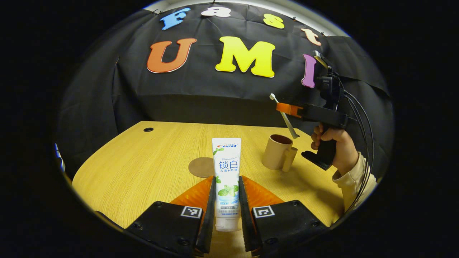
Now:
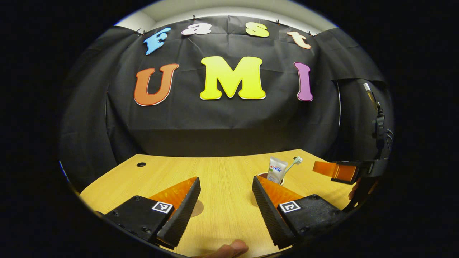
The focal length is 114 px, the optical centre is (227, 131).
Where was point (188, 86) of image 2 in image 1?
[204, 58]
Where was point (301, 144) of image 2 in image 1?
[299, 123]
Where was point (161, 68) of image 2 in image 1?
[178, 41]
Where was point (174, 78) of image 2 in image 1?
[191, 50]
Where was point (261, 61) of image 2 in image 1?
[274, 47]
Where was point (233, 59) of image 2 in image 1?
[250, 41]
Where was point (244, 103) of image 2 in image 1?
[255, 78]
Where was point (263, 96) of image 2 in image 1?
[272, 75]
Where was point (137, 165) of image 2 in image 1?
[144, 130]
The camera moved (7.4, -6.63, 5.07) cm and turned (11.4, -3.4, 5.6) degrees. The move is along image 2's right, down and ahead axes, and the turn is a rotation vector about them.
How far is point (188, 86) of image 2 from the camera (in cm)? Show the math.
Match in image 1: (204, 58)
Lens distortion: too large to triangulate
Estimated depth ≈ 52.7 cm
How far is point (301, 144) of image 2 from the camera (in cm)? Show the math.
Match in image 1: (299, 123)
Lens distortion: too large to triangulate
Estimated depth ≈ 59.7 cm
